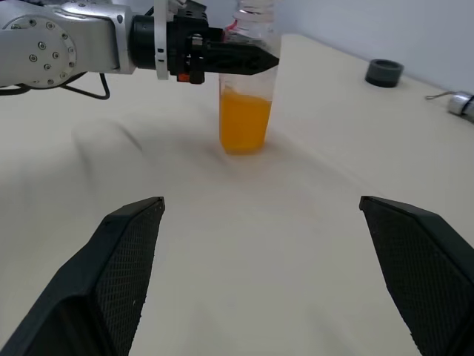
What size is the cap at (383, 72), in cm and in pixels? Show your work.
Real size ≈ 6.2 cm
Edge pixels: (368, 68), (399, 78)
Size in the image = √((399 − 368)² + (78 − 68)²) = 33 px
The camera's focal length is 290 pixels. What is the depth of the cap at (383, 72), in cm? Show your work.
Depth = focal length × real size ÷ size in the image = 290 × 6.2 ÷ 33 = 54.5 cm
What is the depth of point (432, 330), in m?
0.067
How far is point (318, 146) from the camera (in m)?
0.387
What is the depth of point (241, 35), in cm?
28.8
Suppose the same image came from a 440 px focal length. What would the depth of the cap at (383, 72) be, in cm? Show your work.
Depth = focal length × real size ÷ size in the image = 440 × 6.2 ÷ 33 = 82.7 cm
